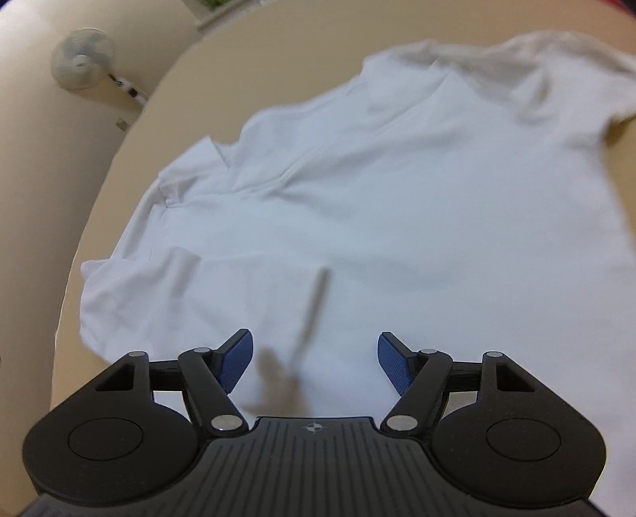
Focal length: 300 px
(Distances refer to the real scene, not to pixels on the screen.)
* **straight-line distance the point at x=268, y=193 to the point at x=206, y=382:** 178 mm.
* **camera range to the point at x=412, y=55:** 204 mm.
* **larger camera distance the point at x=388, y=306 or the point at x=215, y=290:** The point at x=215, y=290.
